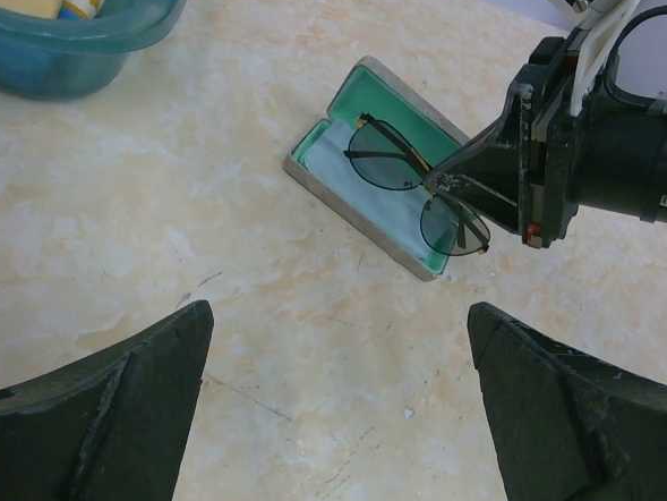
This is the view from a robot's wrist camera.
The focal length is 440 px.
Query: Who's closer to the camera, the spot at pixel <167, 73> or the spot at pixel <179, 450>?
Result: spot at pixel <179, 450>
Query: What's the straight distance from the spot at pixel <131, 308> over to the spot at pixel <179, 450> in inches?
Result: 6.5
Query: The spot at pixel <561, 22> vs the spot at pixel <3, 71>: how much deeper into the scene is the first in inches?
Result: 19.5
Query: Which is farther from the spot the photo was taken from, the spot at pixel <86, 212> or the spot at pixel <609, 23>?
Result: spot at pixel <86, 212>
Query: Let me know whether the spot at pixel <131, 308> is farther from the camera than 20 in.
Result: Nope.
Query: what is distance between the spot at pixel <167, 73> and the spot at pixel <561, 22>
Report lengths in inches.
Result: 28.5
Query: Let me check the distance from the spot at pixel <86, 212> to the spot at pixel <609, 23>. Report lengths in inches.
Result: 11.5
